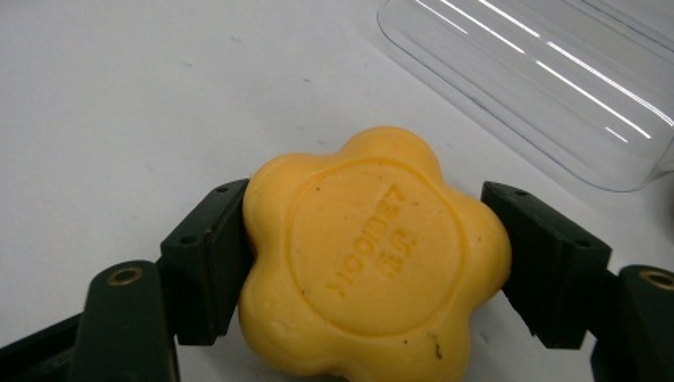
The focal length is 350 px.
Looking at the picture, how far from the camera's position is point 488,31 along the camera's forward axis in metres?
0.156

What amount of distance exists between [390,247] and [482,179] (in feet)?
0.241

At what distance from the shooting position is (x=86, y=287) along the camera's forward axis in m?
0.099

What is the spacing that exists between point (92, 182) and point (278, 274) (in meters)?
0.088

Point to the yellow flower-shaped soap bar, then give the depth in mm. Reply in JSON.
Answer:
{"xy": [374, 260], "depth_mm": 63}

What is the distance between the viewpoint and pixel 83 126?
121mm

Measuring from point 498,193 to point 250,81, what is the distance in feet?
0.323

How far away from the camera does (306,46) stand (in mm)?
144

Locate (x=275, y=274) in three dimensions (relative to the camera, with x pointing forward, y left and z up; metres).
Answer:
(0.063, 0.011, -0.015)

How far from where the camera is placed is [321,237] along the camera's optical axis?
6.5 centimetres

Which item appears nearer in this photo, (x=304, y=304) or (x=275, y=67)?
(x=304, y=304)

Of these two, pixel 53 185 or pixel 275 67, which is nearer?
pixel 53 185

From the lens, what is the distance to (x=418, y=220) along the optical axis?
2.58 inches

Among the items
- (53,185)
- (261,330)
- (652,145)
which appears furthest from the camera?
(652,145)

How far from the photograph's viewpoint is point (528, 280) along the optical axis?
0.244 feet

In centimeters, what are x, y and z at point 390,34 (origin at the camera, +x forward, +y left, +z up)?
(15.1, -2.4, 6.8)

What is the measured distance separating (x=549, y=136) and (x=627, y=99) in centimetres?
4.4

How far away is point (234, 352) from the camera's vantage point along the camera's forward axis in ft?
0.312
